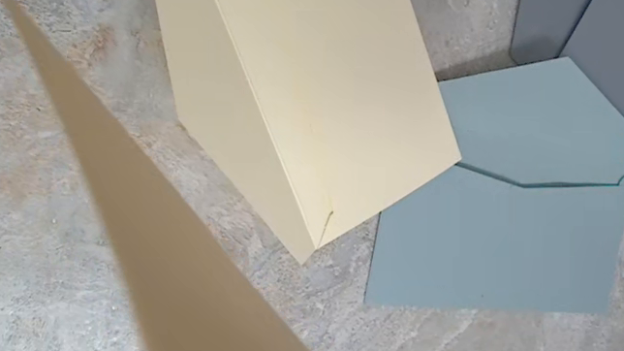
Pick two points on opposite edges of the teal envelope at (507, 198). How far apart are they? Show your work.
Actual size ≈ 15.7 cm
Edge pixels: (487, 307), (532, 65)
Apparent size = sqrt((532 - 487)^2 + (307 - 65)^2) = 246 px
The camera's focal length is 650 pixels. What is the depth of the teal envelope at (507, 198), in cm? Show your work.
Depth = focal length * actual size / apparent size = 650 * 15.7 / 246 = 41.5 cm
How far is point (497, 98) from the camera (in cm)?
42.1
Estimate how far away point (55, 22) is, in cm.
30.8
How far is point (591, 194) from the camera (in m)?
0.476
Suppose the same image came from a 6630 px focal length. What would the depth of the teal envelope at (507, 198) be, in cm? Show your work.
Depth = focal length * actual size / apparent size = 6630 * 15.7 / 246 = 423.1 cm
